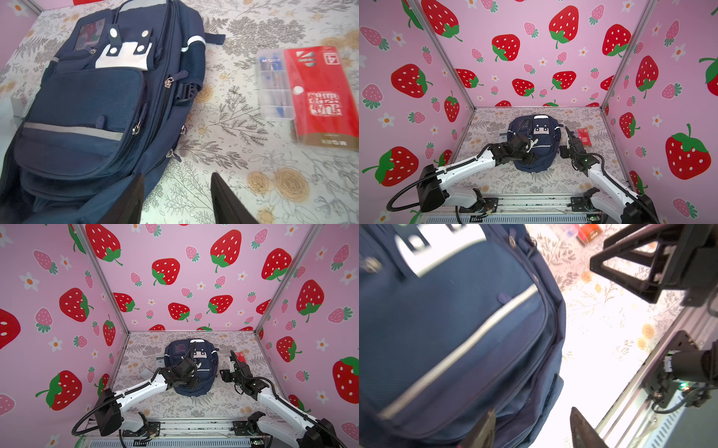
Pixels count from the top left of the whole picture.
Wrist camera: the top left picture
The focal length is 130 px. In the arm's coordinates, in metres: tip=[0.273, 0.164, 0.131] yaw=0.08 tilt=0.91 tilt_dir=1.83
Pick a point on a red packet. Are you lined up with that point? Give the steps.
Red packet: at (322, 93)
Spot straight below the gripper: (193, 174)
Error right in the picture ≈ 0.208 m
Error up in the picture ≈ 0.106 m
Picture right, in the arm's axes = (cos(yaw), sin(yaw)) = (cos(0.08), sin(0.08)) = (0.997, 0.080)
Picture up, in the arm's axes = (-sin(yaw), cos(yaw)) = (-0.080, 0.997)
Move = error right × picture right + error up × picture up = 0.208 × (0.997, 0.080) + 0.106 × (-0.080, 0.997) = (0.199, 0.122) m
New position = tip + move = (0.273, 0.164) + (0.199, 0.122) = (0.472, 0.286) m
Distance to move = √(0.199² + 0.122²) = 0.233 m
Lined up (within 0.02 m)? 0.233 ≥ 0.02, so no
